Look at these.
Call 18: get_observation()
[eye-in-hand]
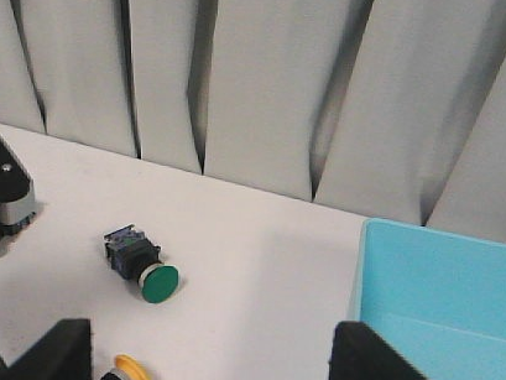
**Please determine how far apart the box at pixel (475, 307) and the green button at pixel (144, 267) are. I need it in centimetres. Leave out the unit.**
28.6

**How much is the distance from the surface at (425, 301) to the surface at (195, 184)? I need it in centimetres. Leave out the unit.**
27.4

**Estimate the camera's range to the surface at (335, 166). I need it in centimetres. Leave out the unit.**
62.6

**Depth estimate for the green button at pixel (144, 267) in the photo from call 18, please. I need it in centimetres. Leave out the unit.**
53.2

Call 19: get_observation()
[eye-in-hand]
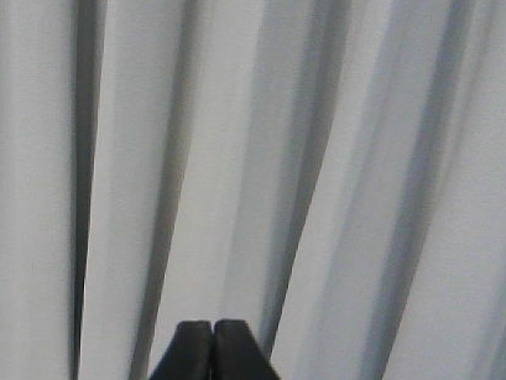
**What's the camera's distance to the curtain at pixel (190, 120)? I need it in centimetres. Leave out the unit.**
59.0

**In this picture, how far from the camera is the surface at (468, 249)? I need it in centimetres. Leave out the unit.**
55.6

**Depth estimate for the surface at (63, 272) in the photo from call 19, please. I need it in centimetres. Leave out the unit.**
64.7

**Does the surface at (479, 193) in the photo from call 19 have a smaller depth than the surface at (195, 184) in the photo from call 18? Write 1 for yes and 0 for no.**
1

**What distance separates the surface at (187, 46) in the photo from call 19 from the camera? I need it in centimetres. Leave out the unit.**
58.1

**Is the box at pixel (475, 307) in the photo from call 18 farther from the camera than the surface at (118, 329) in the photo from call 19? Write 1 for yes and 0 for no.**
0

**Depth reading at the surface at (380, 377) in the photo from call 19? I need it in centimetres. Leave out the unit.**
65.5

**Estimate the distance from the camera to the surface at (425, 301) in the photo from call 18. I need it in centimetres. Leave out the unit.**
53.5

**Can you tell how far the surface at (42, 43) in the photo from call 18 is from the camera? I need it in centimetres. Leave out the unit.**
63.0

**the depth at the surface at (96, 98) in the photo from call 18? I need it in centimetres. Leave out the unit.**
65.1

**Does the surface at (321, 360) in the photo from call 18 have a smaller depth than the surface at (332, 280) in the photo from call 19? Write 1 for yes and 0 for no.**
1

